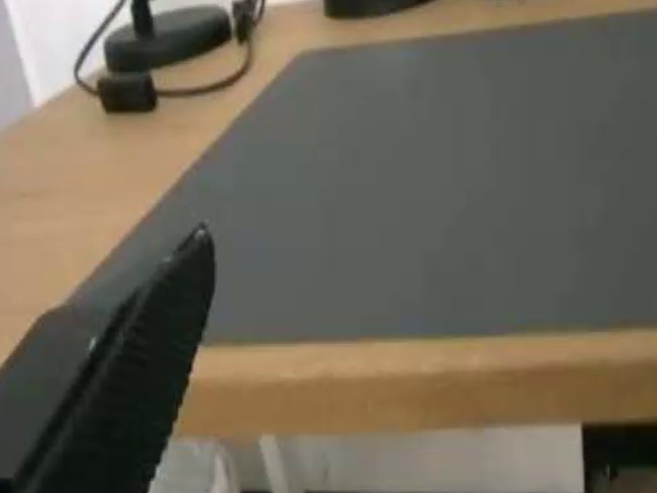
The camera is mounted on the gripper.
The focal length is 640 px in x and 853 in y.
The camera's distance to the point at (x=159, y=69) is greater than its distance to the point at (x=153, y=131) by 19 cm.
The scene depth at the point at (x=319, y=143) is 42 cm.
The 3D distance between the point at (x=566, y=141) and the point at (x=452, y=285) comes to 13 cm.
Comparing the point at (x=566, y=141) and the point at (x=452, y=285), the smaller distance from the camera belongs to the point at (x=452, y=285).
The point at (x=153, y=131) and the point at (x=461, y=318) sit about 35 cm from each other.
